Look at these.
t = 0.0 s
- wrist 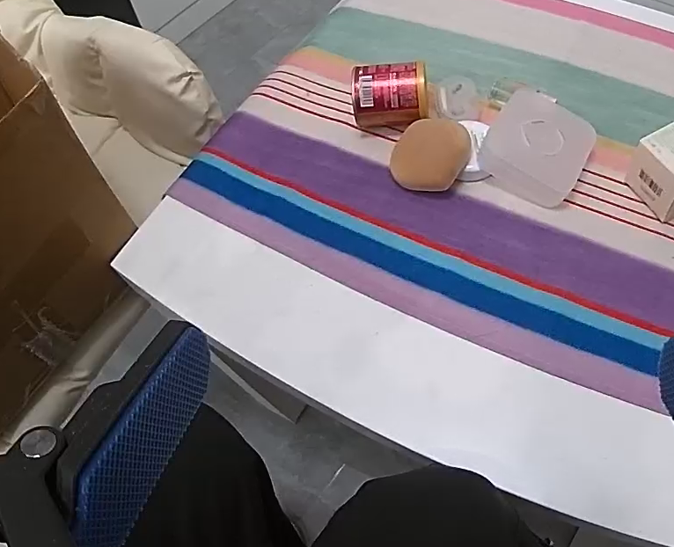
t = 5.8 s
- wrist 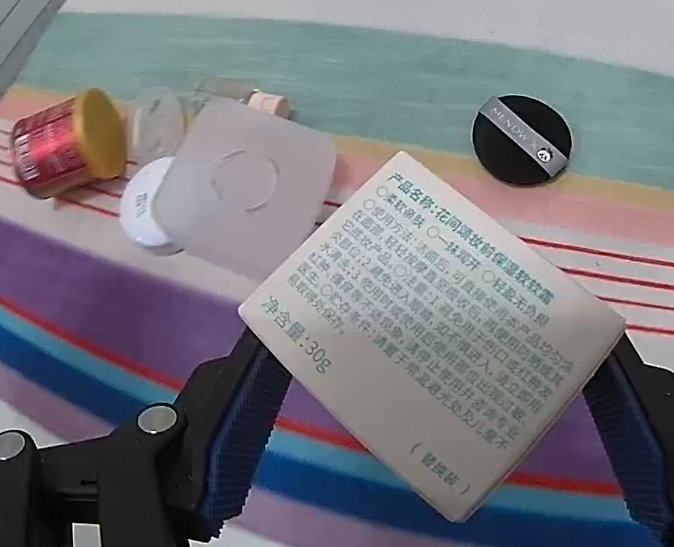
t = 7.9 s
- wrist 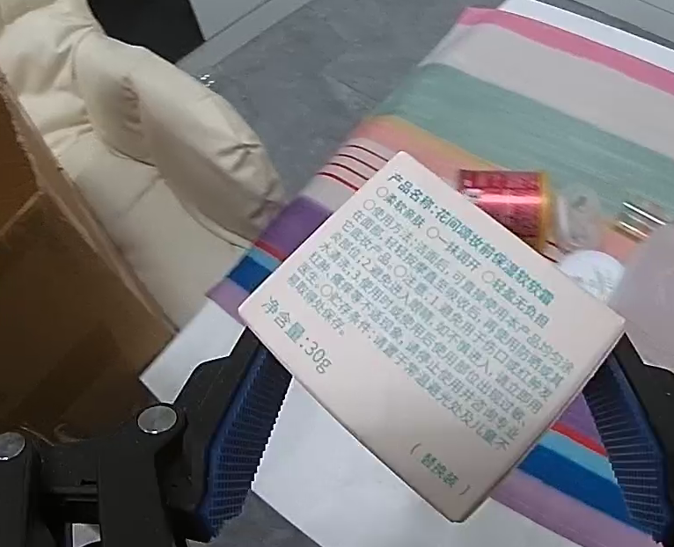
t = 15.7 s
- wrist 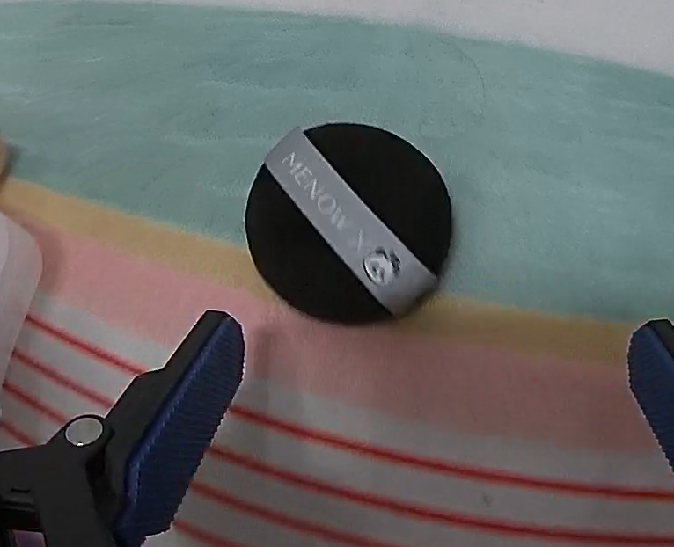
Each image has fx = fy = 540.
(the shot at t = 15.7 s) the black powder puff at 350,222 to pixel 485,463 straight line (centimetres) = 7.0
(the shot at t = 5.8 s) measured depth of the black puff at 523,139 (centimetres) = 27.5
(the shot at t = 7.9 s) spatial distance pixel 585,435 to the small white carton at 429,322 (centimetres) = 27.8
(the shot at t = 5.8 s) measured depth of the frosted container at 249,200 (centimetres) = 27.7
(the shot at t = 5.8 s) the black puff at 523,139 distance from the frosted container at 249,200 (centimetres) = 15.1
